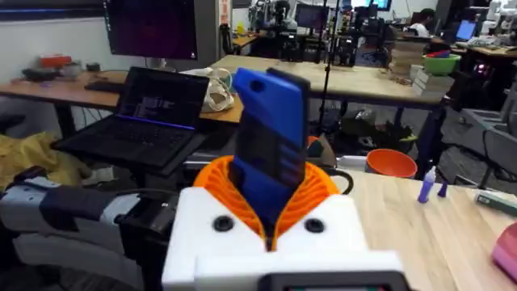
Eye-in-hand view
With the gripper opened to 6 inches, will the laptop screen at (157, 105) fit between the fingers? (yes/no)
No
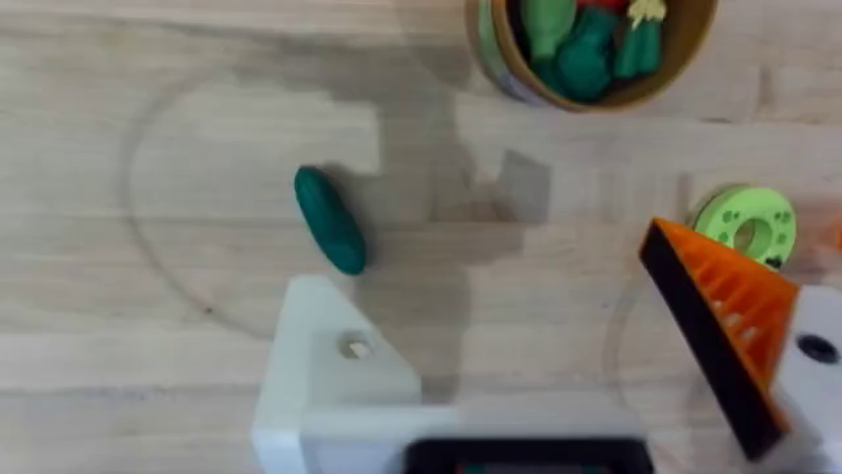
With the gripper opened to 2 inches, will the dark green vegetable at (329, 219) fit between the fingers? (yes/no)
Yes
